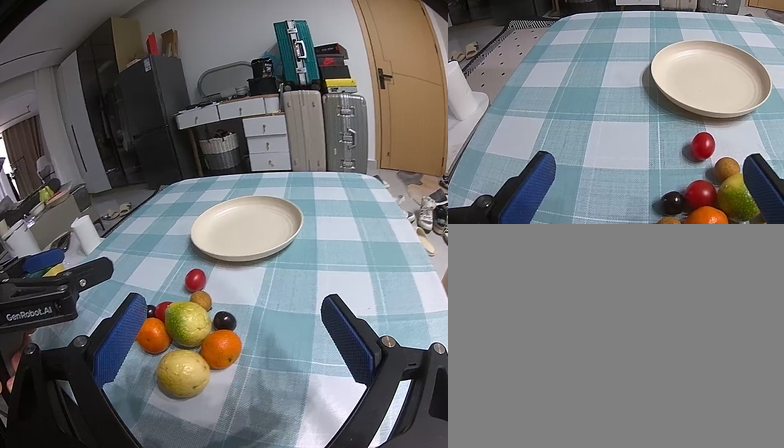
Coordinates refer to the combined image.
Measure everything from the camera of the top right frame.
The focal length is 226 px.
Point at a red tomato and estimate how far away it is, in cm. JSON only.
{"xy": [703, 146], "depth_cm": 25.3}
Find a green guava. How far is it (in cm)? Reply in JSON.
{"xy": [737, 195], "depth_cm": 17.9}
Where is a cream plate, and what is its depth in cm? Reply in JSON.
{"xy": [711, 83], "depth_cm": 37.5}
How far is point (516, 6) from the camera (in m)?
1.853
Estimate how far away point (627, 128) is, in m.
0.303
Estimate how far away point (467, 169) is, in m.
0.228
